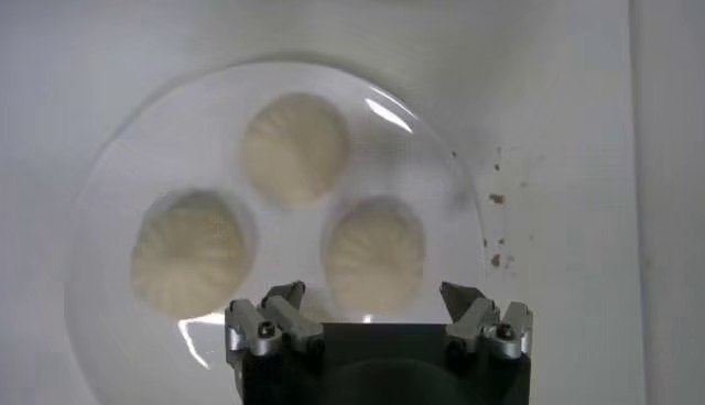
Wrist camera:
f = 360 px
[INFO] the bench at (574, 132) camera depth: 34 centimeters
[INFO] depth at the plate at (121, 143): 26 centimeters
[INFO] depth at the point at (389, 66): 32 centimeters
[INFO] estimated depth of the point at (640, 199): 35 centimeters
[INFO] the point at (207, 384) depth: 27 centimeters
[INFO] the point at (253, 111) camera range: 28 centimeters
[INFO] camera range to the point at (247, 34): 30 centimeters
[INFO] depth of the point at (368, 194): 30 centimeters
